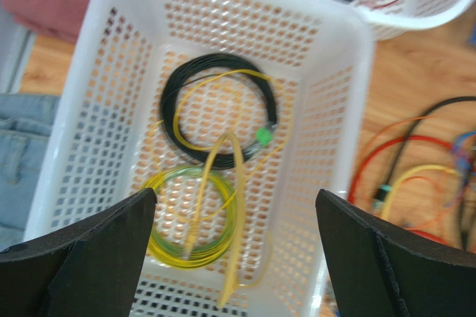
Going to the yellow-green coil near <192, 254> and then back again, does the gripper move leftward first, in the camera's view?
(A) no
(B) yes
B

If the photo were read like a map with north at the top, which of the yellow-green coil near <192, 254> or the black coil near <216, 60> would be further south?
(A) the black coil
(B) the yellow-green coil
B

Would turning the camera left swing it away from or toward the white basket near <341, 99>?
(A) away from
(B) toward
A

